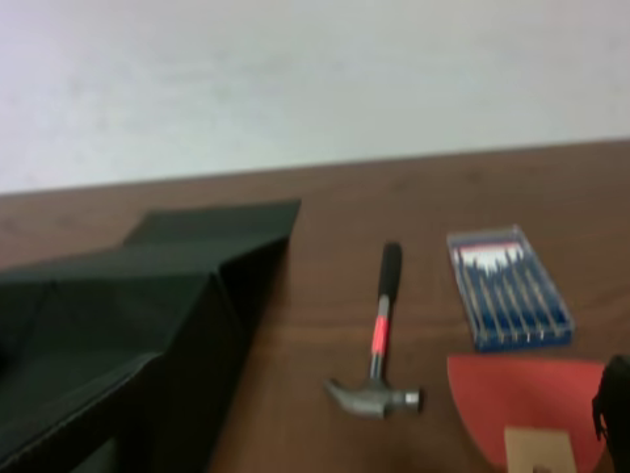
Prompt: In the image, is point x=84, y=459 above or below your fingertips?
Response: Point x=84, y=459 appears below the fingertips in the image.

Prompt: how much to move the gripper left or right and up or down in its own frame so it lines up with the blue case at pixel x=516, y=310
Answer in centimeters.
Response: Aligning the claw with the blue case at pixel x=516, y=310 in the tool frame takes 11 cm right and 11 cm down.

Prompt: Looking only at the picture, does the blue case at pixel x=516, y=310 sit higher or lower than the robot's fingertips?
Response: In the picture, the blue case at pixel x=516, y=310 appears higher than the robot's fingertips.

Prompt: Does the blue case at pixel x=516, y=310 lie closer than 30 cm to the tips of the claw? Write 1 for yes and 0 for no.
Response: 1

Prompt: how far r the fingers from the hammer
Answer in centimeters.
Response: The Euclidean distance from the gripper fingertips to the hammer is 18 cm.

